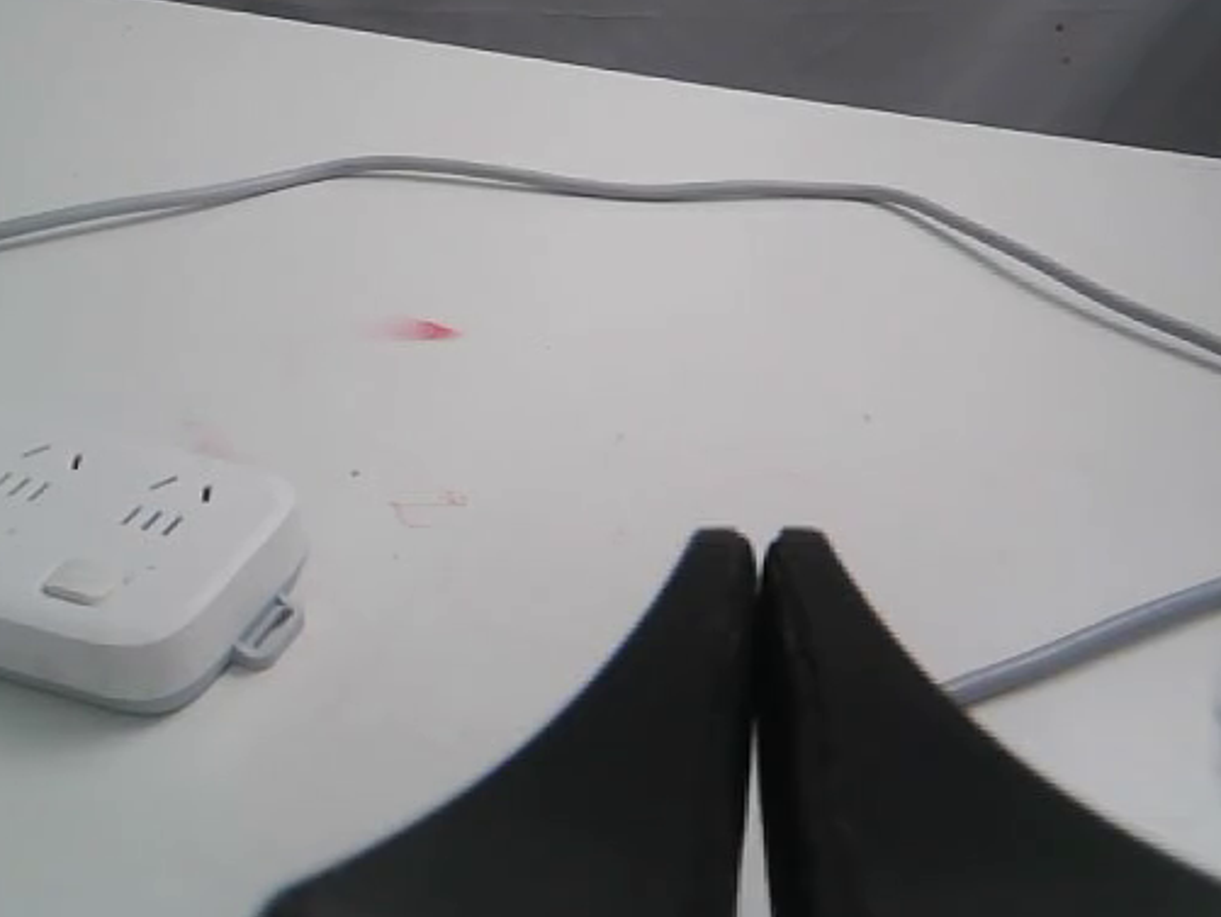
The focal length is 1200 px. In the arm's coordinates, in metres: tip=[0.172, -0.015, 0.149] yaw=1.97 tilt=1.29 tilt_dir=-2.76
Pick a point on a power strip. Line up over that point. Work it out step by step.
Power strip: at (125, 565)
Where the gripper would land: below the picture
Offset right in the picture ~ -0.153 m
Offset up in the picture ~ 0.145 m
Picture right, in the arm's axes = (cos(yaw), sin(yaw)) = (cos(1.97), sin(1.97)) = (-0.389, 0.921)
Picture up, in the arm's axes = (-sin(yaw), cos(yaw)) = (-0.921, -0.389)
Move = offset right * picture right + offset up * picture up = -0.153 * (-0.389, 0.921) + 0.145 * (-0.921, -0.389) = (-0.074, -0.197) m
New position = tip + move = (0.172, -0.015) + (-0.074, -0.197) = (0.098, -0.212) m
Length of the move = sqrt((-0.074)**2 + (-0.197)**2) = 0.210 m
Lined up before moving (within 0.02 m)? 0.210 >= 0.02, so no
